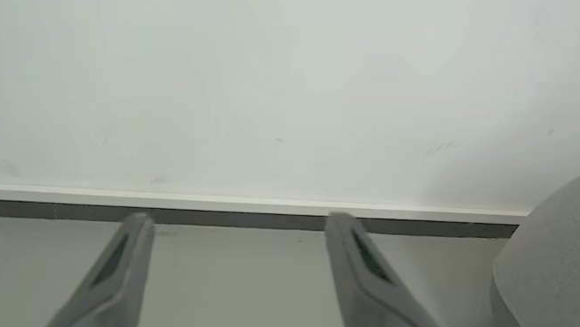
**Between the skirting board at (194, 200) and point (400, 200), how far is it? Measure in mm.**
396

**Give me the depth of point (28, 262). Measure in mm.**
645

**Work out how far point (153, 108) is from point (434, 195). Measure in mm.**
555

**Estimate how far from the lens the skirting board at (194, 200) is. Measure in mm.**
763

